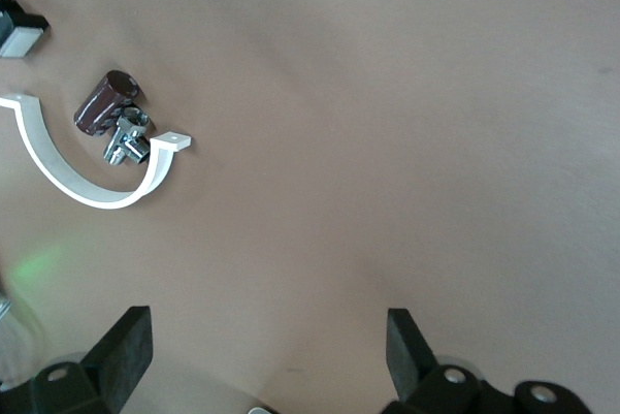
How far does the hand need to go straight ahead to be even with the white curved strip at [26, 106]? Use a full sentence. The gripper's remaining advance to be level with the white curved strip at [26, 106] is 22.5 cm.
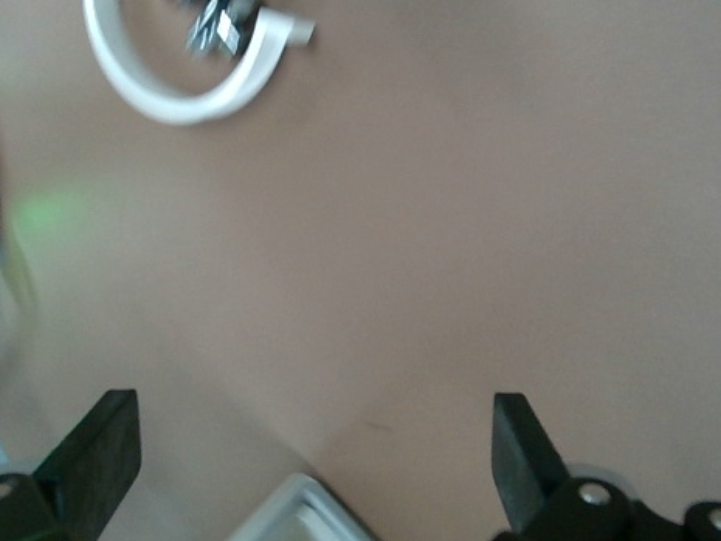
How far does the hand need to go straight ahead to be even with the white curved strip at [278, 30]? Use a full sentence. The gripper's remaining advance to be level with the white curved strip at [278, 30] is 20.1 cm.
